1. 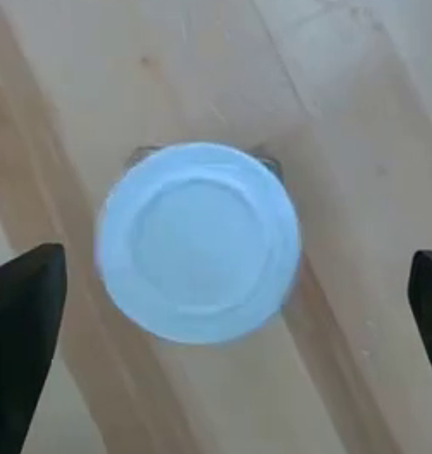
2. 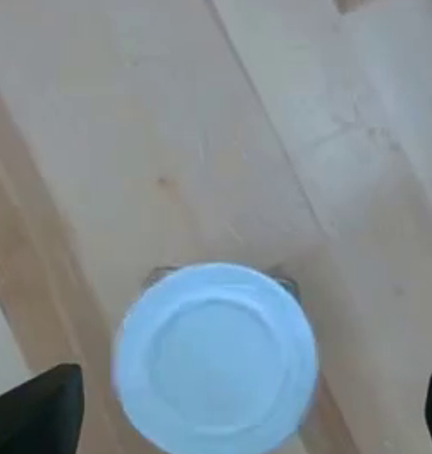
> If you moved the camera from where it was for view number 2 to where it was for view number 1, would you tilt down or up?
Down
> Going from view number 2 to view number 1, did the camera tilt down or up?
Down
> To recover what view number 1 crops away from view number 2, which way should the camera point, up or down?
Up
